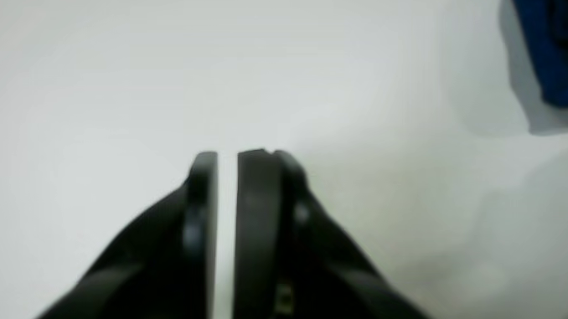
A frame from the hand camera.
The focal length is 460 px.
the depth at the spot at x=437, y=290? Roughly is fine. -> 7 inches.
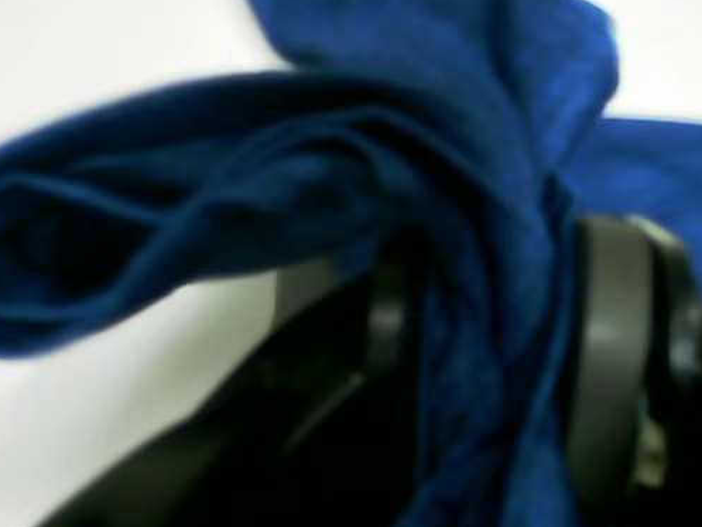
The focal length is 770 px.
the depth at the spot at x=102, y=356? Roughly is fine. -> 8 inches.
